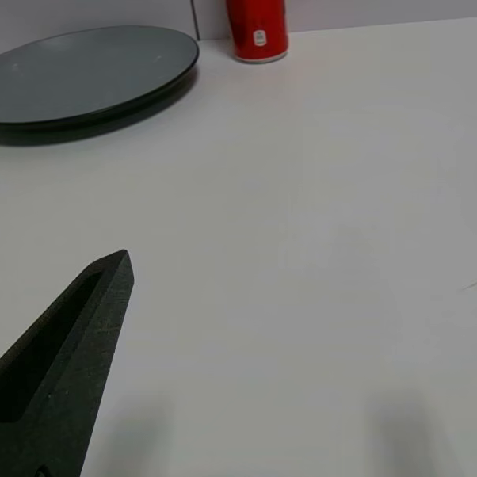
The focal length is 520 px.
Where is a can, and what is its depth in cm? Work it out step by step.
Pixel: (265, 46)
Endpoints: (232, 33), (286, 27)
Span in pixels = √((286 - 232)² + (33 - 27)²) = 54 px
Actual span ≈ 5.3 cm
Depth = focal length × actual span / span in pixels = 520 × 5.3 / 54 = 51.0 cm
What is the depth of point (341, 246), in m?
0.289
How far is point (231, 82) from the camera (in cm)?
48.5
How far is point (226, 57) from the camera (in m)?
0.536
